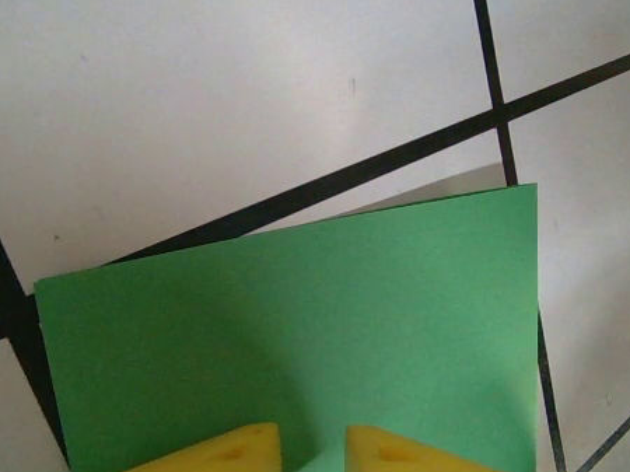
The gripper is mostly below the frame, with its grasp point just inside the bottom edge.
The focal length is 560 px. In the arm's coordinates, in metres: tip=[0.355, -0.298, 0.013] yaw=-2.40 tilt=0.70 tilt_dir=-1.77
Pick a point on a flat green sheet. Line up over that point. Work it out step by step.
Flat green sheet: at (317, 303)
Where the gripper would land: (303, 448)
Error right in the image: about 0.002 m
Error up in the image: about 0.026 m
Image right, in the arm's axes = (cos(yaw), sin(yaw)) = (cos(-2.40), sin(-2.40)) = (-0.737, -0.675)
Image up, in the arm's axes = (-sin(yaw), cos(yaw)) = (0.675, -0.737)
Move = error right * image right + error up * image up = 0.002 * (-0.737, -0.675) + 0.026 * (0.675, -0.737) = (0.016, -0.021) m
Goal = tip + move = (0.355, -0.298) + (0.016, -0.021) = (0.371, -0.319) m
Length of the move = sqrt(0.016^2 + (-0.021)^2) = 0.026 m
Lined up already (within 0.02 m)? 0.026 >= 0.02, so no
